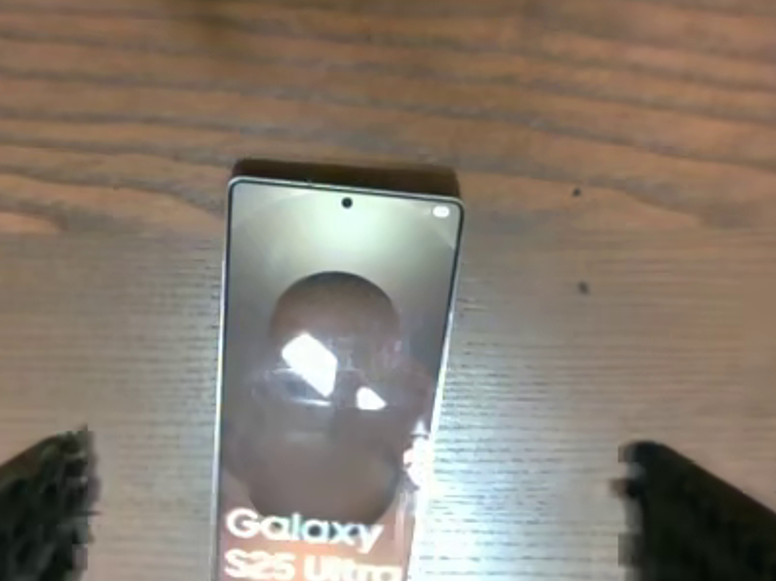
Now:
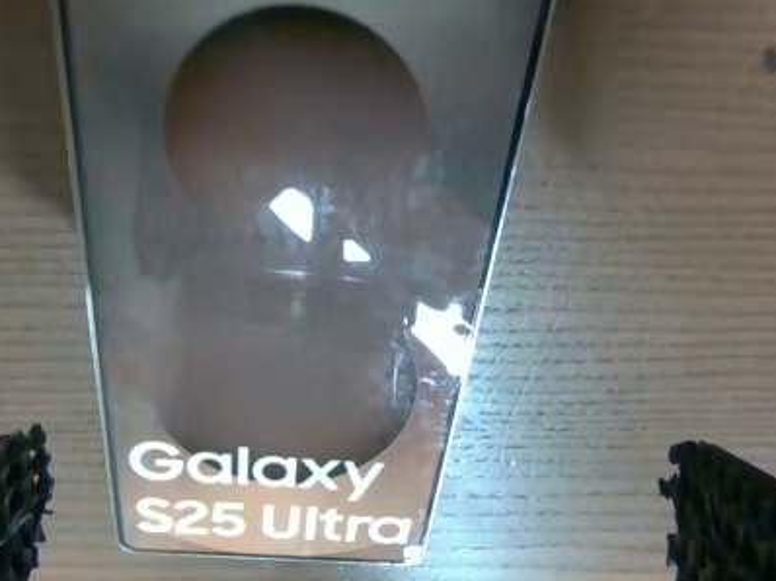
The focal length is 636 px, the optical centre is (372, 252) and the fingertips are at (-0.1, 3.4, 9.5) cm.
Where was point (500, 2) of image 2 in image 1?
[431, 270]
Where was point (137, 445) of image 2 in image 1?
[233, 511]
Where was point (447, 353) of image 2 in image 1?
[417, 454]
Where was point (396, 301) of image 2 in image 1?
[387, 419]
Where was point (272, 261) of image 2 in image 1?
[319, 397]
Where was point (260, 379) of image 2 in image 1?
[311, 465]
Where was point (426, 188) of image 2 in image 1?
[401, 357]
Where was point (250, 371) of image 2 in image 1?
[306, 460]
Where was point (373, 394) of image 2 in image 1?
[374, 479]
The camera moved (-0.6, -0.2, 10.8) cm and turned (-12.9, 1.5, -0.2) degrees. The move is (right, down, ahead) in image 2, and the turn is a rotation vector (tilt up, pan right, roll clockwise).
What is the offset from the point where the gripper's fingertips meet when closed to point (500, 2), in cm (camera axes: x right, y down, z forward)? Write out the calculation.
In image 1: (431, 270)
Lens distortion: small
With the camera's turn undone = (431, 270) rotated by (12.9, -1.5, 0.2) degrees = (415, 125)
Disparity in y = 125 - 2 = 123 px
Pixels from centre = 125 - 252 = -127 px
Depth = (focal length * move down - pixels from centre * move ahead) / disparity = (636 * (-0.2) - (-127) * 10.8) / 123 = (-127.2 - (-1371.6)) / 123 = 1244.4 / 123 = 10.1 cm
Right of the camera = (x - centre x) * depth / focal length = (500 - 372) * 10.1 / 636 = 2.0 cm
Down from the camera = (y - centre y) * depth / focal length = (2 - 252) * 10.1 / 636 = -4.0 cm
Offset = (right, down, depth) - fingertips = (2.0, -4.0, 10.1) - (-0.1, 3.4, 9.5) = (2.1, -7.4, 0.6) cm
Between the fingers? no
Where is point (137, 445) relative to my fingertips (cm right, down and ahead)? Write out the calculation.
In image 1: (233, 511)
Lens distortion: small
With the camera's turn undone = (233, 511) rotated by (12.9, -1.5, 0.2) degrees = (224, 356)
Disparity in y = 356 - 445 = -89 px
Pixels from centre = 356 - 252 = 104 px
Depth = (focal length * move down - pixels from centre * move ahead) / disparity = (636 * (-0.2) - 104 * 10.8) / (-89) = (-127.2 - 1123.2) / (-89) = -1250.4 / (-89) = 14.0 cm
Right of the camera = (x - centre x) * depth / focal length = (137 - 372) * 14.0 / 636 = -5.2 cm
Down from the camera = (y - centre y) * depth / focal length = (445 - 252) * 14.0 / 636 = 4.2 cm
Offset = (right, down, depth) - fingertips = (-5.2, 4.2, 14.0) - (-0.1, 3.4, 9.5) = (-5.1, 0.8, 4.5) cm
Between the fingers? no
